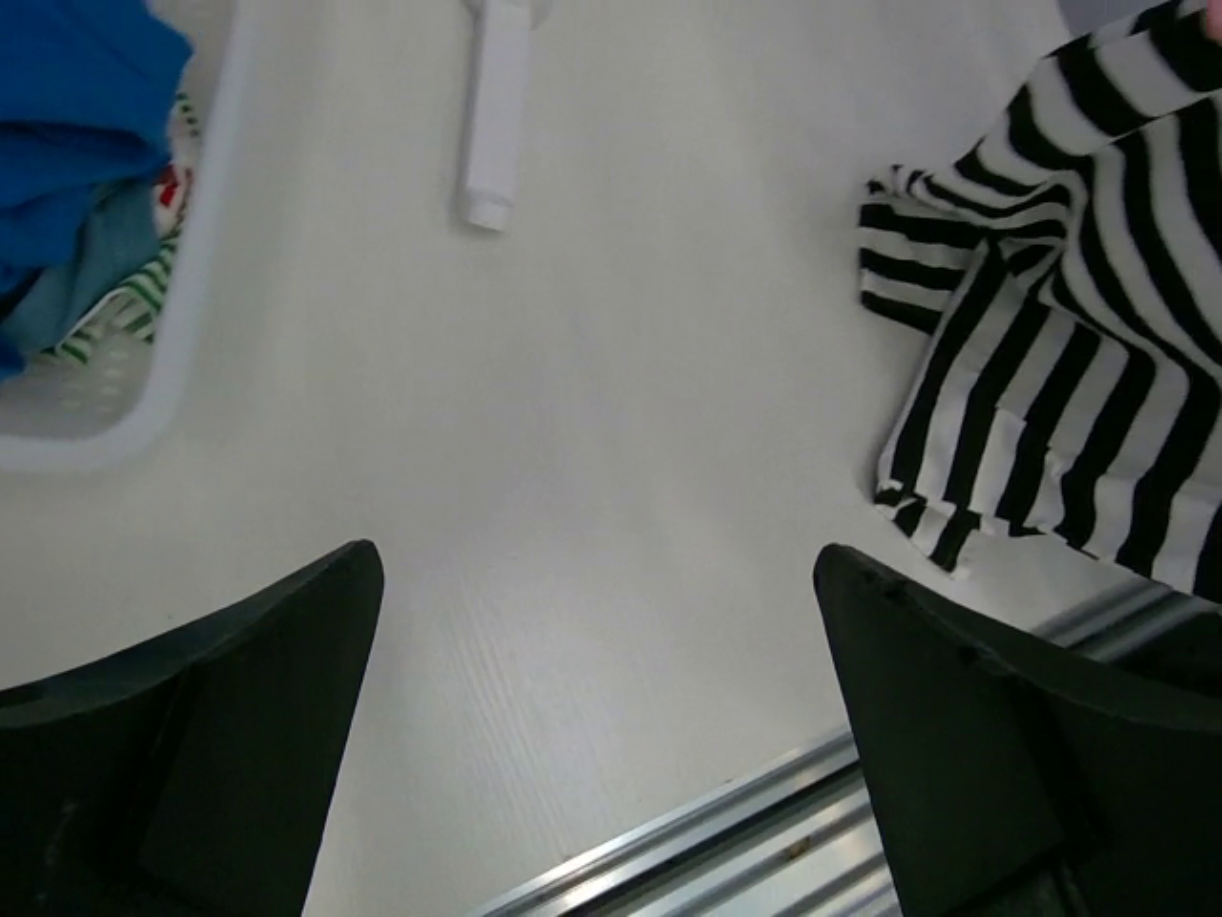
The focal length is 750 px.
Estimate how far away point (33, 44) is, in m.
0.273
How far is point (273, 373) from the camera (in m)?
0.394
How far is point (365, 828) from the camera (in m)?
0.363
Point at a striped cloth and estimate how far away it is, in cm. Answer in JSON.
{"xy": [1072, 214], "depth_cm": 43.2}
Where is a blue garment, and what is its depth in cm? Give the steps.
Position in the image: (117, 243)
Edge pixels: (32, 353), (149, 190)
Apparent size = √((149 - 32)² + (353 - 190)²) = 201 px
Real size ≈ 8.9 cm
Depth = focal length × real size / apparent size = 750 × 8.9 / 201 = 33.2 cm
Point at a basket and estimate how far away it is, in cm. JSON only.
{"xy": [65, 411], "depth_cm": 35.6}
